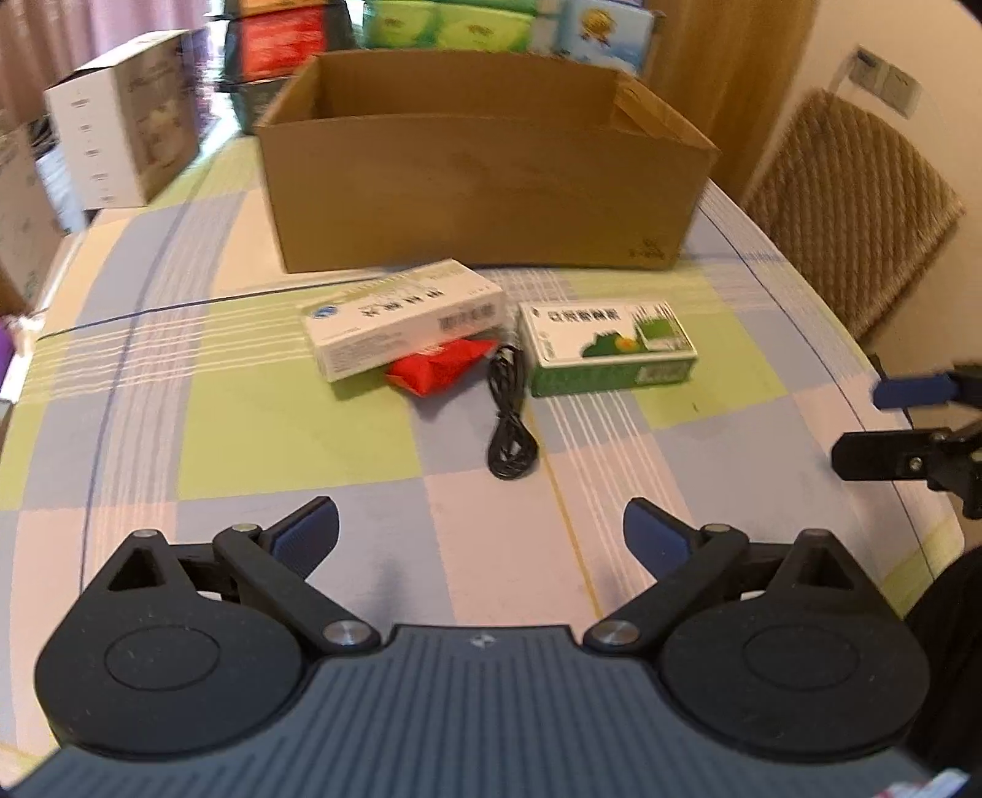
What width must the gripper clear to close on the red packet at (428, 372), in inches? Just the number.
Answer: 1.0
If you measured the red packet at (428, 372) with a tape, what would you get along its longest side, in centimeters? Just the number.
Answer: 6.5
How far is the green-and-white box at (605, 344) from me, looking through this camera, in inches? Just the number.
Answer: 11.0
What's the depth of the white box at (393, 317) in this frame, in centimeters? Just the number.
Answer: 26.0
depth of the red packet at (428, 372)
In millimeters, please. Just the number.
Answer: 256
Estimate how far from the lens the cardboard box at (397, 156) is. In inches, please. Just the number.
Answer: 10.5
